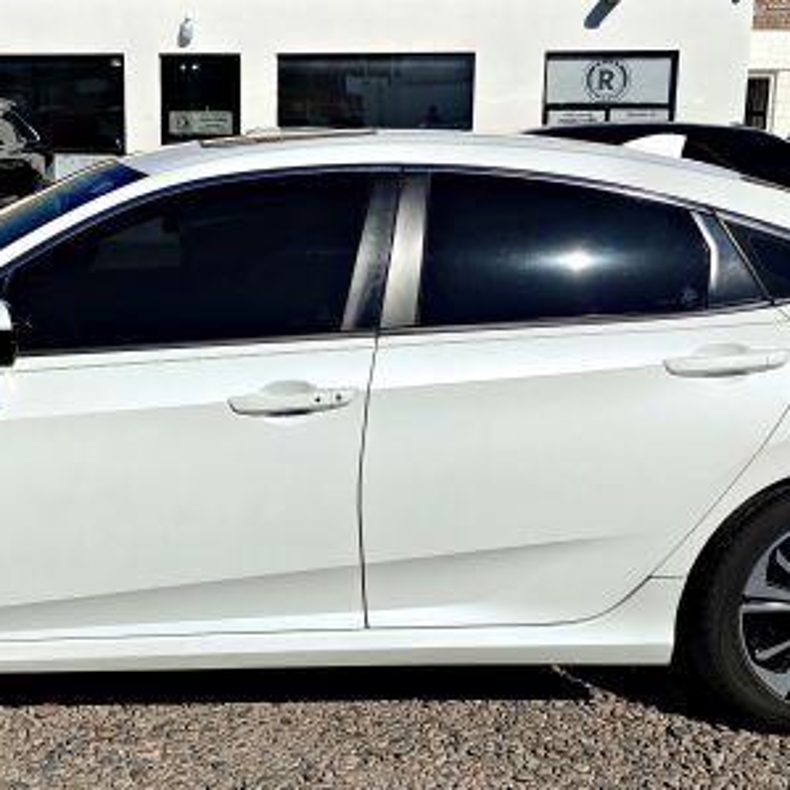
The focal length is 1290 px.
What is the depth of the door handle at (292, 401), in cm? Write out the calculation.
Endpoints: (227, 403), (356, 394)
Physical span ≈ 28.3 cm
Span in pixels = sqrt((356 - 227)^2 + (403 - 394)^2) = 129 px
Distance = focal length * physical span / span in pixels = 1290 * 28.3 / 129 = 283.0 cm
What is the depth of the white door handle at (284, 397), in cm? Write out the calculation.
Endpoints: (227, 403), (356, 394)
Physical span ≈ 28.3 cm
Span in pixels = sqrt((356 - 227)^2 + (403 - 394)^2) = 129 px
Distance = focal length * physical span / span in pixels = 1290 * 28.3 / 129 = 283.0 cm
